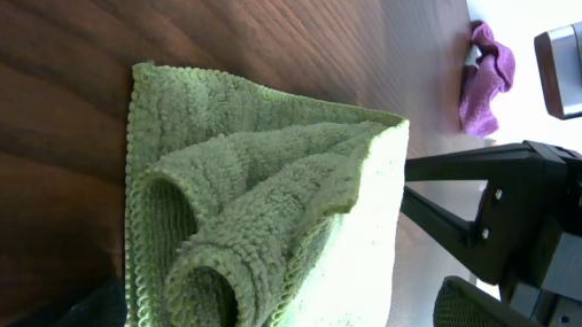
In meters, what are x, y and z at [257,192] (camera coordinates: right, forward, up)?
(-0.009, 0.097, -0.007)

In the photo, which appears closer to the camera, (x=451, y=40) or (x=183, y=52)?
(x=183, y=52)

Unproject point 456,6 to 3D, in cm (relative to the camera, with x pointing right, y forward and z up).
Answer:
(20.9, 47.7, 19.9)

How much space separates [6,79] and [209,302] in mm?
64

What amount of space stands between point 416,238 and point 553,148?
0.212 metres

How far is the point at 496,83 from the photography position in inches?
20.93

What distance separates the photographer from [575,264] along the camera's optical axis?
15.3 centimetres

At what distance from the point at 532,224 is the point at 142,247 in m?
0.168

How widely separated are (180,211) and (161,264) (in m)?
0.015

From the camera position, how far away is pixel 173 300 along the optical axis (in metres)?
0.081

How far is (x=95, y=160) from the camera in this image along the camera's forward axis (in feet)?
0.298

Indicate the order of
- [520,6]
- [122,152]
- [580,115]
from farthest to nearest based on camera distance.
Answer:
1. [520,6]
2. [580,115]
3. [122,152]

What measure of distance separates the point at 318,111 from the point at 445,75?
1.166ft

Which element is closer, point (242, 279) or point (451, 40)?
point (242, 279)

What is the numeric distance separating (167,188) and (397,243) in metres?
0.276

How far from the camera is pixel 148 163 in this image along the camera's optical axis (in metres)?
0.101

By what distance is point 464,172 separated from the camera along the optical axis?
0.192m

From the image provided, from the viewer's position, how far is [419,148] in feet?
1.227

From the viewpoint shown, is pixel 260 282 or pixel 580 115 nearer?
pixel 260 282

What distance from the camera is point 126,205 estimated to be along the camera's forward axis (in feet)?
0.322

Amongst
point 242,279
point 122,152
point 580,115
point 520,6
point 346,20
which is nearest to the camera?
point 242,279

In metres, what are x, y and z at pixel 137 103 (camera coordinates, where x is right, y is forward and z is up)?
(-0.042, 0.099, 0.016)

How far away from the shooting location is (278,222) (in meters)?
0.092
